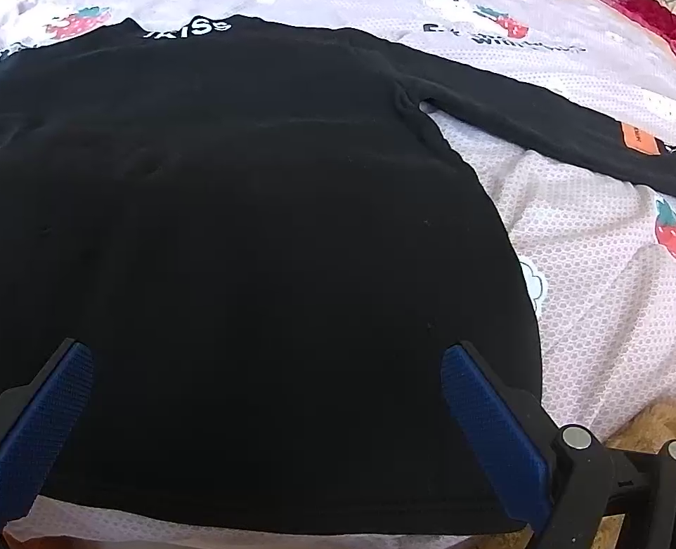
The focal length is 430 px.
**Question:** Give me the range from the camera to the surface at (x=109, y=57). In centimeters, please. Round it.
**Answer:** around 32 cm

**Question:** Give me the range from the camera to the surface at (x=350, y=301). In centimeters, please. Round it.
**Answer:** around 18 cm

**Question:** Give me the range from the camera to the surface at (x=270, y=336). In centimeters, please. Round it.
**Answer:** around 17 cm

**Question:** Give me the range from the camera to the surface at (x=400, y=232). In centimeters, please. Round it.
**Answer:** around 20 cm

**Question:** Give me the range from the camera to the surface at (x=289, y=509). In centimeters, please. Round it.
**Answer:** around 14 cm

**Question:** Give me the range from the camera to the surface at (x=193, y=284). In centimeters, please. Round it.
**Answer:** around 18 cm

